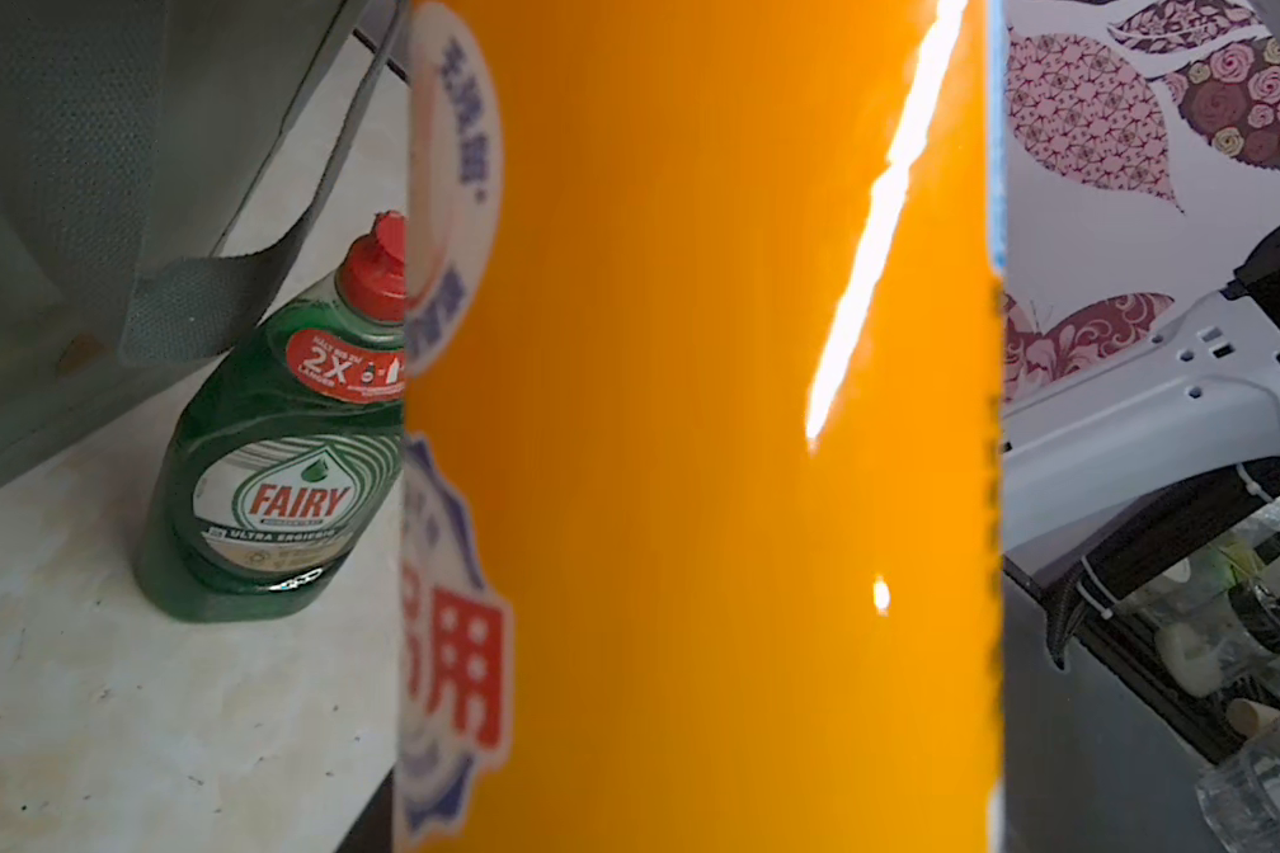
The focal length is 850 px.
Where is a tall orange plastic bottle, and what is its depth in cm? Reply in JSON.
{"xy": [702, 768], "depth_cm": 4.8}
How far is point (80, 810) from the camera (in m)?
0.311
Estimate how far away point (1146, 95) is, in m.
0.636
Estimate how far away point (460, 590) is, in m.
0.054
